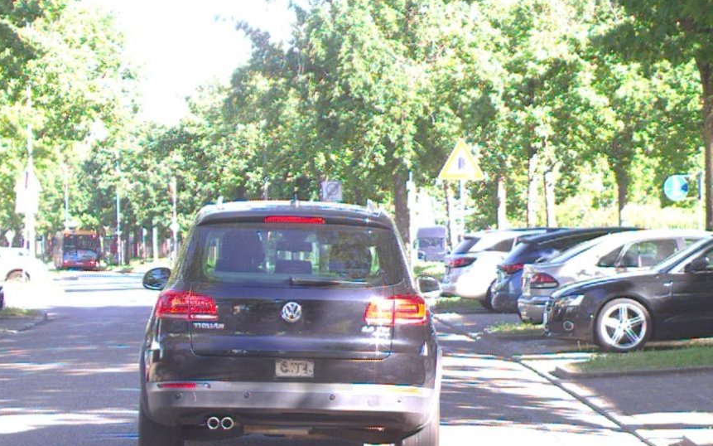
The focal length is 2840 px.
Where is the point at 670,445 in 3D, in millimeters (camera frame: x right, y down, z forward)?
(2212, 1557, 19920)

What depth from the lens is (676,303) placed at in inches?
1318

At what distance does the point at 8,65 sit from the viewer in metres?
53.4

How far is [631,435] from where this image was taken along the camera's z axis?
67.1 ft

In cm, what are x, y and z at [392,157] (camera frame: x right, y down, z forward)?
(101, -180, 7805)

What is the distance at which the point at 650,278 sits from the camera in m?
33.4

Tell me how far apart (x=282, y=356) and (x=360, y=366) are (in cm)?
45

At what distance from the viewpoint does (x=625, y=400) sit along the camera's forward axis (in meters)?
24.4

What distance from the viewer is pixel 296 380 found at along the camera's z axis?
53.0ft

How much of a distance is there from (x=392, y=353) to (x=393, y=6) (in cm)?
6417

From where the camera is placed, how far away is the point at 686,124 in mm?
72564

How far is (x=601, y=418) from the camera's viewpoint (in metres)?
22.6

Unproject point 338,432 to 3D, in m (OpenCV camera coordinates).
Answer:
(-0.11, 1.24, 16.87)

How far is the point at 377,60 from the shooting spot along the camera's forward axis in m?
78.8
